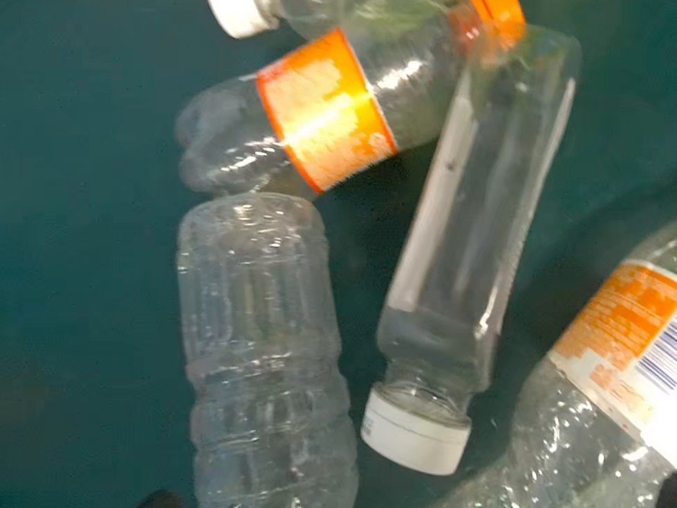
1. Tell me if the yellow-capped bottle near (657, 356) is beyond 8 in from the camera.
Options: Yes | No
No
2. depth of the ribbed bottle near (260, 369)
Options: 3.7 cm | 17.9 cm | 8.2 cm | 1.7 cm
17.9 cm
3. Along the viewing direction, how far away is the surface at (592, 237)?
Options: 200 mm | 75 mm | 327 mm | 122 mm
200 mm
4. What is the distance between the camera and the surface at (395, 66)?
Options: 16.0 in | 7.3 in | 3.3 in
7.3 in
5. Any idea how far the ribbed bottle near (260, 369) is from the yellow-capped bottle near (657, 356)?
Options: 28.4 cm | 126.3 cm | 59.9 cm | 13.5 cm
13.5 cm
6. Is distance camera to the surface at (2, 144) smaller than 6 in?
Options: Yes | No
No
